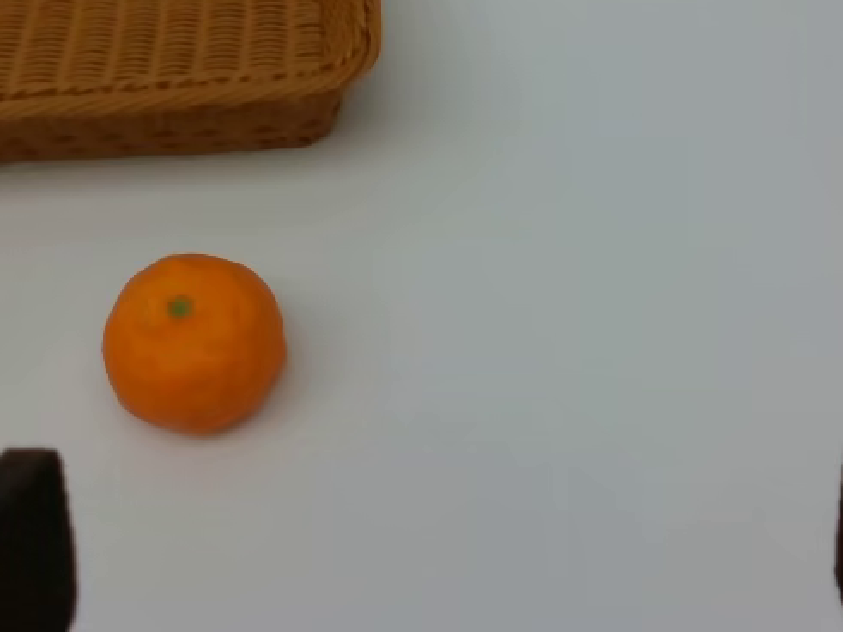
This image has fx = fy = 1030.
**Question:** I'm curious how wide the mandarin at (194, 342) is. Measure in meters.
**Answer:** approximately 0.073 m

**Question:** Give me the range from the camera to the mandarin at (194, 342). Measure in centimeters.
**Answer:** approximately 41.1 cm

